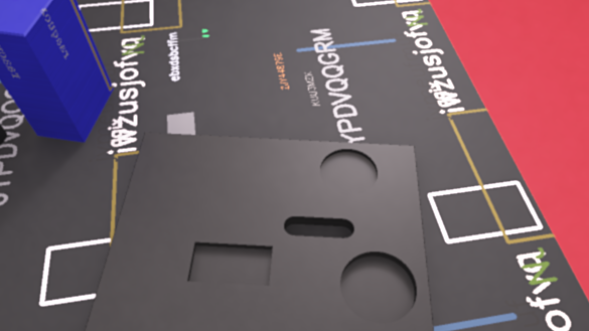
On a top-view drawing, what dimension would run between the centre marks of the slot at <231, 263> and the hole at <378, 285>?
0.08 meters
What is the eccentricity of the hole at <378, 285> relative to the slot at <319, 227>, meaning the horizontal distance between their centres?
0.04 meters
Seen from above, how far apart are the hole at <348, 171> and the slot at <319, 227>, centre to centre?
0.04 meters
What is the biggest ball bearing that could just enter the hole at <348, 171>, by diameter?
0.03 meters
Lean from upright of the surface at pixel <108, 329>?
90 deg
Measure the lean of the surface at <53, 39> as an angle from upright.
0 deg
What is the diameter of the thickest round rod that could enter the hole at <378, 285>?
0.04 meters
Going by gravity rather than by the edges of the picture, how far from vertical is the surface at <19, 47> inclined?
0 deg
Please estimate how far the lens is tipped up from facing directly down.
37 deg
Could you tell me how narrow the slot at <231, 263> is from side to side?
0.02 meters
